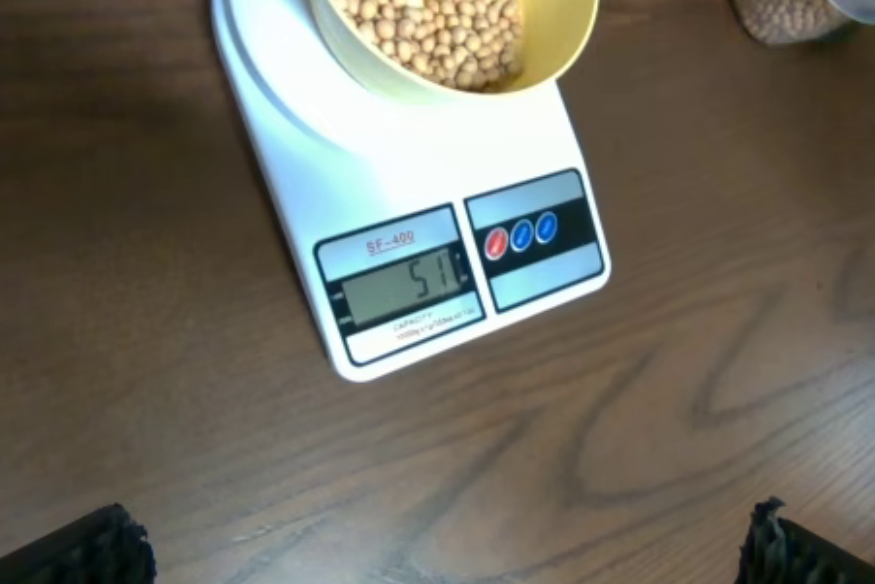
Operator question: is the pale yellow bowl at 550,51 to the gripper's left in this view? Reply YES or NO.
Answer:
NO
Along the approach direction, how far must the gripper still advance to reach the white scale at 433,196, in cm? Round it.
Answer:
21 centimetres
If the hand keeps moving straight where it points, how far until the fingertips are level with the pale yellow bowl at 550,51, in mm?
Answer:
211 millimetres
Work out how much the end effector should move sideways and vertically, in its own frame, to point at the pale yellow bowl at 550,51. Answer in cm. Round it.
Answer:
right by 4 centimetres, then up by 6 centimetres
